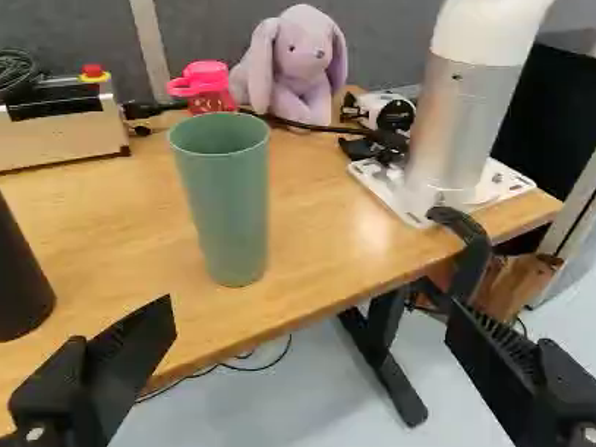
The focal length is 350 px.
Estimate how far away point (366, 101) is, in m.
0.678
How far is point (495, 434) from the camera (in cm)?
88.3
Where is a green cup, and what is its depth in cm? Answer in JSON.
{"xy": [221, 159], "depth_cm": 27.0}
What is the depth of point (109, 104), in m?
0.522
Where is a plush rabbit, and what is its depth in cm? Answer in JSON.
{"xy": [293, 65], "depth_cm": 60.4}
